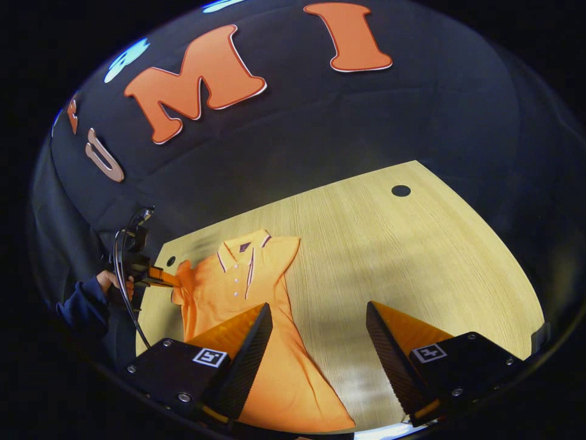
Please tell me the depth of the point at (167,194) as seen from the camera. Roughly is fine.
It's about 60 centimeters away.

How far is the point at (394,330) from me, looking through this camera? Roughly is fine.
Estimated at 9 centimeters.

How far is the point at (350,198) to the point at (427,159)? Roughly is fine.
32 centimeters

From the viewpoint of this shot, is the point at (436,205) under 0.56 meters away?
yes

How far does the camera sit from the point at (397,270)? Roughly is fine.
The camera is 31 centimeters from the point at (397,270).

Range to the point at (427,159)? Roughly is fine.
It's about 50 centimeters away.

